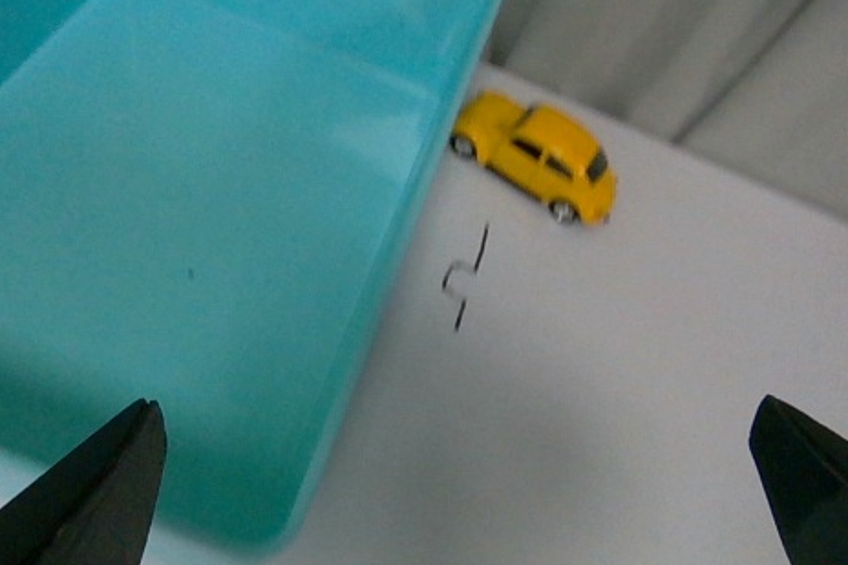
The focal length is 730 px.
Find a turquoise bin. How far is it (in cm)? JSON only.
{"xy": [128, 105], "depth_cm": 40.2}
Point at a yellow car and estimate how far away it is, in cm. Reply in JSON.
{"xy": [538, 145], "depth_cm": 40.1}
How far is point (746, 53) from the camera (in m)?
0.419
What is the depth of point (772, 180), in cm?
48.2
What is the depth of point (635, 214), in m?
0.443
